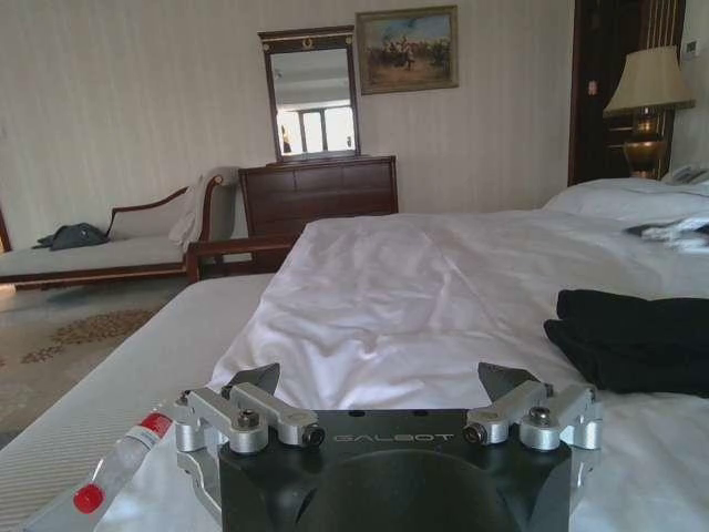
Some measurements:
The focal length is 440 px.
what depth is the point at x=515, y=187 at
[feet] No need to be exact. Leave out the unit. 13
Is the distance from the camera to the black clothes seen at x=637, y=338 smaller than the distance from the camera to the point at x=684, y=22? yes
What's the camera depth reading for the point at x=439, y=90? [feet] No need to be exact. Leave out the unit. 12
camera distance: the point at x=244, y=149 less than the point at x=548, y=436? no
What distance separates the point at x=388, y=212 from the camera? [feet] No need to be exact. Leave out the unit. 11
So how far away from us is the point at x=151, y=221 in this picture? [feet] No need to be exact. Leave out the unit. 12
